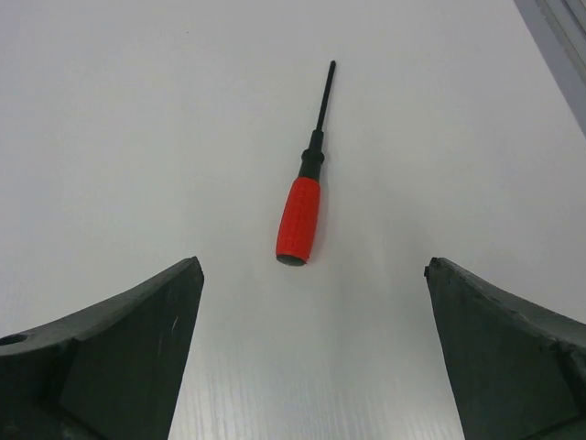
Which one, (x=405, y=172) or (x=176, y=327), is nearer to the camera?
(x=176, y=327)

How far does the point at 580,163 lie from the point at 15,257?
1.323 ft

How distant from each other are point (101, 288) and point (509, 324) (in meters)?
0.267

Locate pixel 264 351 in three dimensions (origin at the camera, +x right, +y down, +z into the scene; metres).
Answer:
(-0.017, 0.081, 0.246)

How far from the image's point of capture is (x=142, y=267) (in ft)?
0.919

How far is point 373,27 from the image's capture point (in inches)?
12.34

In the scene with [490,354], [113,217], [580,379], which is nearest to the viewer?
[580,379]

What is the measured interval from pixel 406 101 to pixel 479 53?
0.069 meters

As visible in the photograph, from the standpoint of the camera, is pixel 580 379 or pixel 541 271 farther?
pixel 541 271

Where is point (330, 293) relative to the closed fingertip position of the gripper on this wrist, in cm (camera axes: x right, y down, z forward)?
(1.6, 2.9, 10.1)

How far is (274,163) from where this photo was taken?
0.944 ft

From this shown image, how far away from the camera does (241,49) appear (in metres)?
0.330

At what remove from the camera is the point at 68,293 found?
284 millimetres

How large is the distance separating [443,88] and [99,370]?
0.926 ft

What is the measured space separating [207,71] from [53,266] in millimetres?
188

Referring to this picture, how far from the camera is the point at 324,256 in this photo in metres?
0.259

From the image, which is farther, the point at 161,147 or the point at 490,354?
the point at 161,147

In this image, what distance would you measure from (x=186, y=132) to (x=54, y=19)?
0.200m

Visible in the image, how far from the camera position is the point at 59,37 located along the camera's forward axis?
375mm

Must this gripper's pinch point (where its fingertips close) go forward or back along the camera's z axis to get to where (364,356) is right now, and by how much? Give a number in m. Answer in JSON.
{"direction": "forward", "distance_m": 0.085}

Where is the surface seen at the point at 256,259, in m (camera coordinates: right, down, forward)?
(-0.024, 0.027, 0.266)

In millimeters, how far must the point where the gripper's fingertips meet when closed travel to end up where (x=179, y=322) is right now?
51

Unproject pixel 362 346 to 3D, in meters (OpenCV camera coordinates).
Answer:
(0.042, 0.077, 0.236)

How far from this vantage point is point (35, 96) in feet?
1.162

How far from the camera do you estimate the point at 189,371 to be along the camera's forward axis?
0.250 meters

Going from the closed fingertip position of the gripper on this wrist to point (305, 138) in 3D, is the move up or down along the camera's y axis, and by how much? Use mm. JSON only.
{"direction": "up", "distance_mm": 76}

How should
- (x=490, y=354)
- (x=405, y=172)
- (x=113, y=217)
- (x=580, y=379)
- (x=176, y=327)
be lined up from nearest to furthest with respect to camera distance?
(x=580, y=379) → (x=490, y=354) → (x=176, y=327) → (x=405, y=172) → (x=113, y=217)
